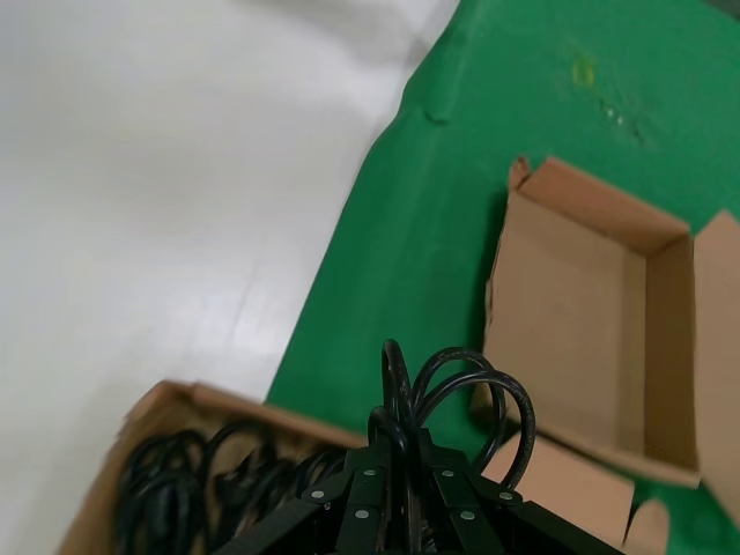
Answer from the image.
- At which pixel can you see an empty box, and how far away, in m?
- (578, 313), 0.446 m
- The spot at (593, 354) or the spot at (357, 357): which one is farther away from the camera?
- The spot at (593, 354) lies farther out.
